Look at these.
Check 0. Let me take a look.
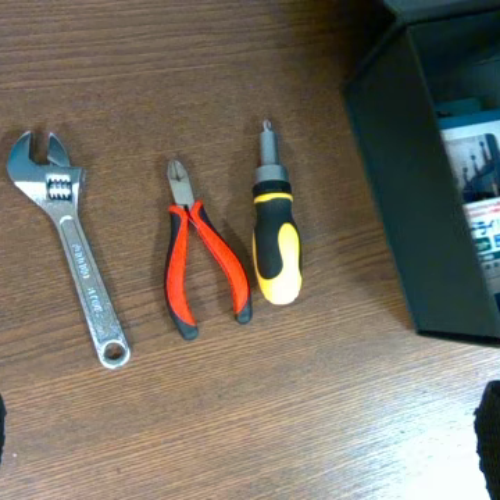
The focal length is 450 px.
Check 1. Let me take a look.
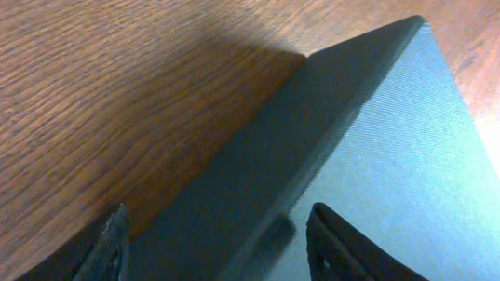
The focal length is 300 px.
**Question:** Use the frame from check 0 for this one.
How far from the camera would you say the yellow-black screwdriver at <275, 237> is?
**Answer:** Maybe 27 centimeters.

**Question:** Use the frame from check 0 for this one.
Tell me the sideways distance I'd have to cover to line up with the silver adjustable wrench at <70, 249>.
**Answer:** My estimate is 11 centimeters left.

